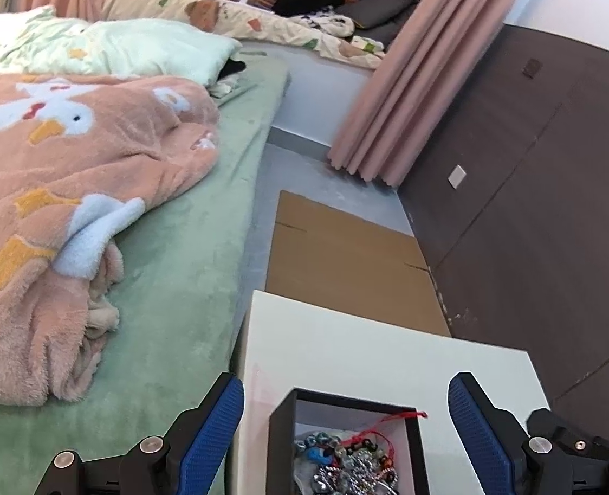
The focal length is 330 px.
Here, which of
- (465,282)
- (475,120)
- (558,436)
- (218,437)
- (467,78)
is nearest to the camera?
(218,437)

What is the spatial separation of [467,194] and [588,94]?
2.167ft

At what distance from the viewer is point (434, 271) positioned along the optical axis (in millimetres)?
1308

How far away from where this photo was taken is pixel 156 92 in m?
0.45

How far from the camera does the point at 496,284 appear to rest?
955 millimetres

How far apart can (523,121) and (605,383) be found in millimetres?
960

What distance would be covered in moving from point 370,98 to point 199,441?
61.25 inches

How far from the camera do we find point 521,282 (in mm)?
854

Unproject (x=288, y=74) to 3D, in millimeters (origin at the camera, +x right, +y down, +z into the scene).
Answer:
(-83, -717, 1248)

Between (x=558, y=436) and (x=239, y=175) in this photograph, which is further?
(x=239, y=175)

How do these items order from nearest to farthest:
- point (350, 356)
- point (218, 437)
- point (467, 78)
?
1. point (218, 437)
2. point (350, 356)
3. point (467, 78)

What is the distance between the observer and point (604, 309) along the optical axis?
55.3 cm

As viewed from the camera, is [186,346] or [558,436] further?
[186,346]

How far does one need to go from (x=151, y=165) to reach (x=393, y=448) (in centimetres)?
40.9

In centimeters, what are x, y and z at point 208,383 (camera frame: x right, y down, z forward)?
(-8.1, 10.9, 25.2)

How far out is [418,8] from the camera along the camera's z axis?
114.4 centimetres

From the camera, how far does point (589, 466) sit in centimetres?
4.9

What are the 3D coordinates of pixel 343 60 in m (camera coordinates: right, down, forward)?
(0.159, -0.910, 1.429)

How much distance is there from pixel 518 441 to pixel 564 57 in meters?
1.41

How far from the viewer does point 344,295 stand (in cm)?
106.0

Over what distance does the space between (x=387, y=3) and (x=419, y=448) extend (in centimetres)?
196.9

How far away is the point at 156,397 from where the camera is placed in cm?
22.1

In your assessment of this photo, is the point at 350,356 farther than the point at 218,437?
Yes
